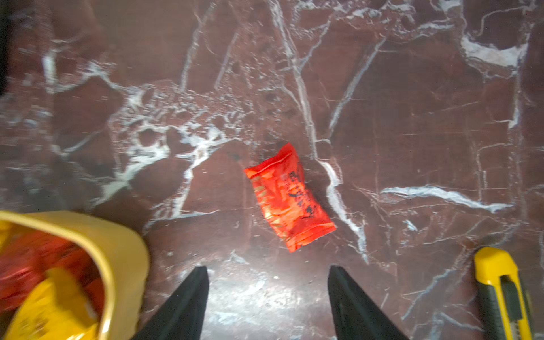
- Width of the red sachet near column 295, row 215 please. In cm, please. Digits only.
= 4.7
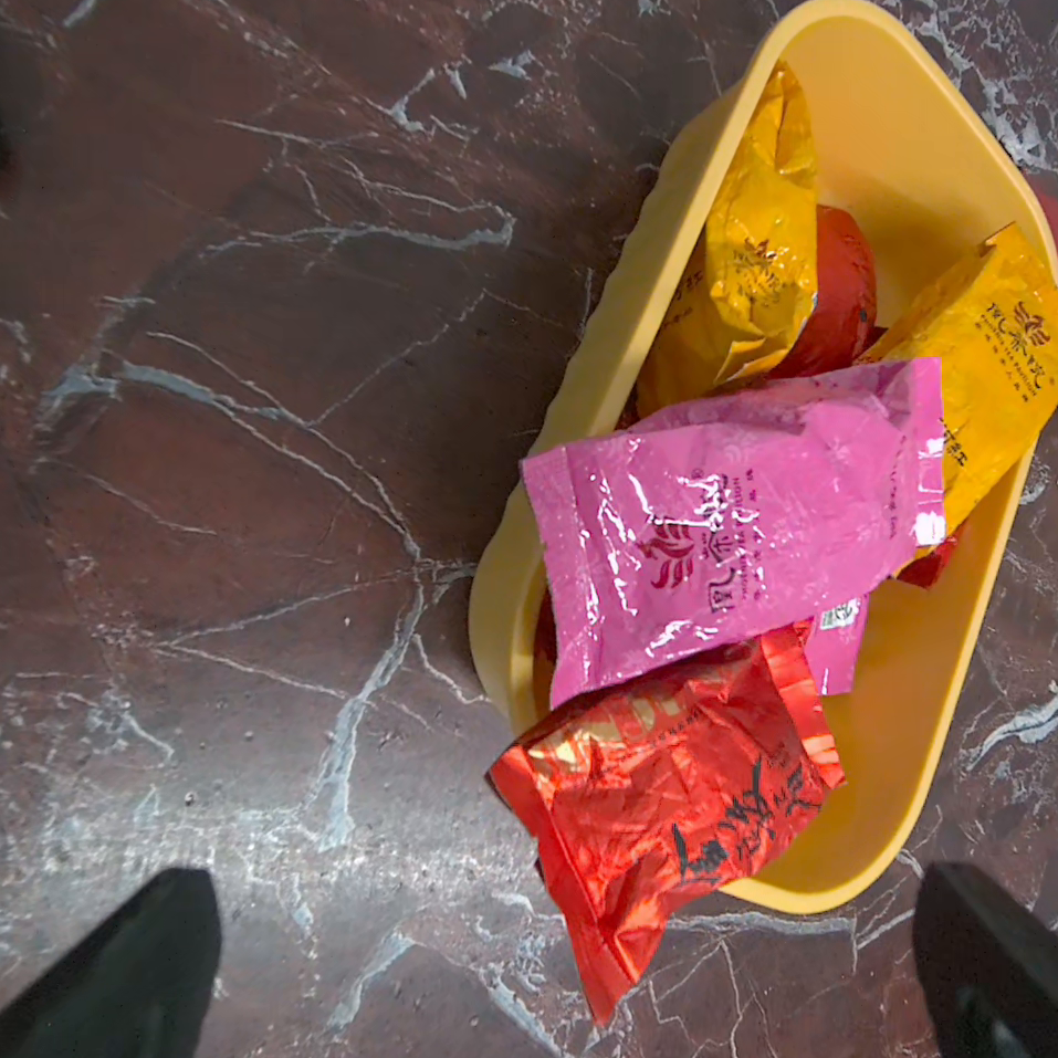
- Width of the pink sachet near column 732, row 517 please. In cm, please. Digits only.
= 5.4
